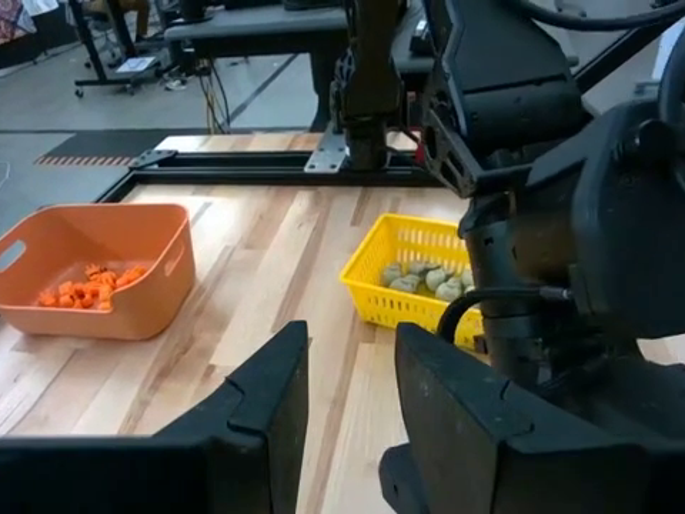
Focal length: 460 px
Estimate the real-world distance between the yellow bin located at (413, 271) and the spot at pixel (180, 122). Somewhere around 326 cm.
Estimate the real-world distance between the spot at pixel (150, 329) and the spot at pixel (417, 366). Somewhere around 40 cm.
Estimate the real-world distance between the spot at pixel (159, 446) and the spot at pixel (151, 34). Somewhere around 548 cm.
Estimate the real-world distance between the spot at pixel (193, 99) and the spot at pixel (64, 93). Somewhere around 154 cm.
